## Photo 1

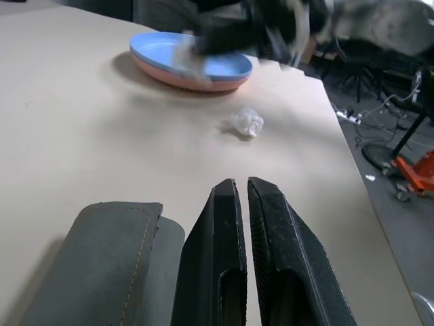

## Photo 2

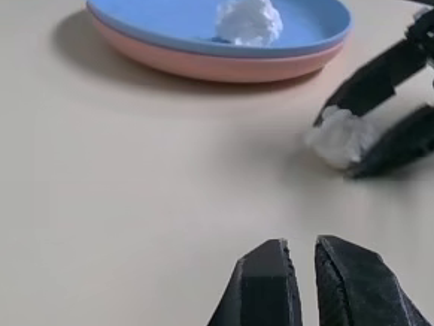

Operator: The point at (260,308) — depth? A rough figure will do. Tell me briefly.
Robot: About 7 cm.
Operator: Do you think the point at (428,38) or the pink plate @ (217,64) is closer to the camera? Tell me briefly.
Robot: The point at (428,38) is nearer the lens.
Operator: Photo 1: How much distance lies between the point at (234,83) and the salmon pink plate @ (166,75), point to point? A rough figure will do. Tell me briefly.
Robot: Estimated: 10 cm.
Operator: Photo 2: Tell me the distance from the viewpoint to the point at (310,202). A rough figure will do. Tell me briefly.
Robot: The camera is 29 cm from the point at (310,202).
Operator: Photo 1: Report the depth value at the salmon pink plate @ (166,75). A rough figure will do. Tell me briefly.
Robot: Roughly 35 cm.
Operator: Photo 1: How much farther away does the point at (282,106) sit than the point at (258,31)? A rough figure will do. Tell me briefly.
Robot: 16 cm farther.
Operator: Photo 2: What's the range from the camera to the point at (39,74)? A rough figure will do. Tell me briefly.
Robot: That's 38 cm.
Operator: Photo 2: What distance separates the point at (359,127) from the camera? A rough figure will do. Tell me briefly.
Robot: The depth is 31 cm.
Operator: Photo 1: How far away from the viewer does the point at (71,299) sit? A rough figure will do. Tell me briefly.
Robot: That's 11 cm.
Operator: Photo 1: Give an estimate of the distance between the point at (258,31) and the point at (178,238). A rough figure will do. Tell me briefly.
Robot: Around 20 cm.
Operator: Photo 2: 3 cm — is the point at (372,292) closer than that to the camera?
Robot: no
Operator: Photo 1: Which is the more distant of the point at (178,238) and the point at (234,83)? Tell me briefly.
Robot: I think the point at (234,83).
